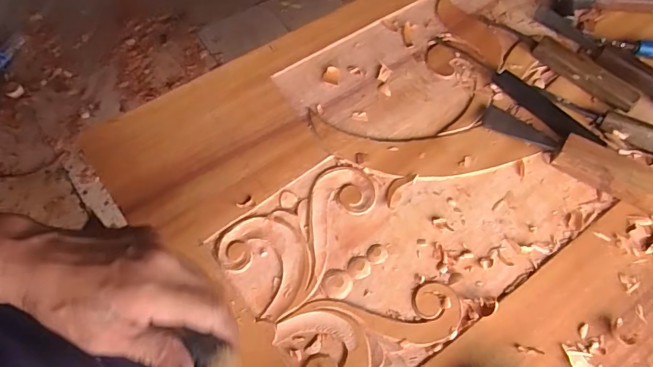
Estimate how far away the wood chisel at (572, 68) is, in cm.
56.7
